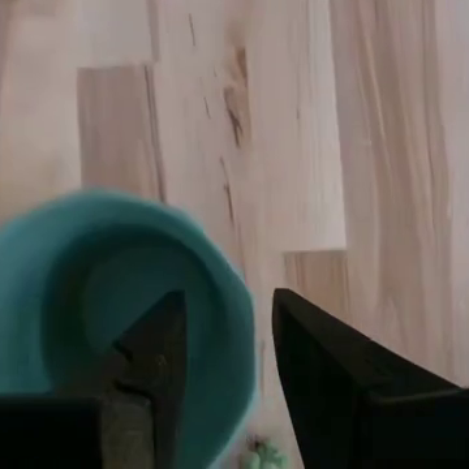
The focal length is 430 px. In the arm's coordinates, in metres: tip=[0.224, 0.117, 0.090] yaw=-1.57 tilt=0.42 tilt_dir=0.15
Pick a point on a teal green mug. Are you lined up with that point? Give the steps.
Teal green mug: pixel (128, 266)
Where the gripper would land: (228, 286)
Offset right in the picture ≈ -0.045 m
Offset up in the picture ≈ 0.010 m
Picture right, in the arm's axes = (cos(yaw), sin(yaw)) = (cos(-1.57), sin(-1.57)) = (0.001, -1.000)
Picture up, in the arm's axes = (-sin(yaw), cos(yaw)) = (1.000, 0.001)
Move = offset right × picture right + offset up × picture up = -0.045 × (0.001, -1.000) + 0.010 × (1.000, 0.001) = (0.010, 0.045) m
Target = tip + move = (0.224, 0.117) + (0.010, 0.045) = (0.234, 0.162) m
Distance to move = √(0.010² + 0.045²) = 0.046 m
Lined up (within 0.02 m)? 0.046 ≥ 0.02, so no
